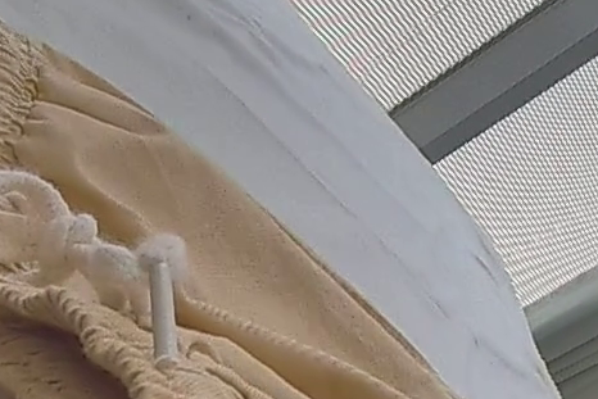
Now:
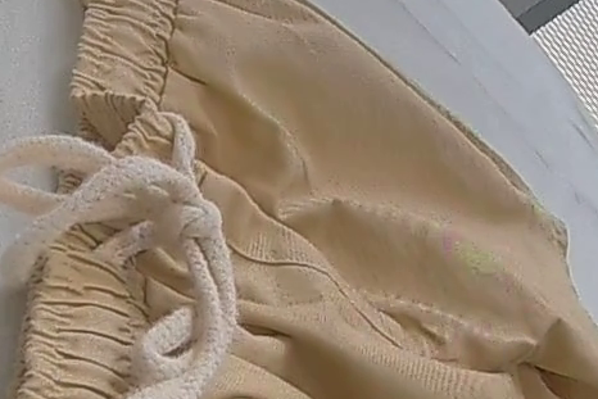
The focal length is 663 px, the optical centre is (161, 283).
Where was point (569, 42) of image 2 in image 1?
[471, 172]
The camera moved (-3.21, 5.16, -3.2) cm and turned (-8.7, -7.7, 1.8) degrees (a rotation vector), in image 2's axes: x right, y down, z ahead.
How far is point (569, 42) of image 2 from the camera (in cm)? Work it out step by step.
Same point in image 1: (471, 172)
Lens distortion: too large to triangulate
Estimated depth: about 133.6 cm
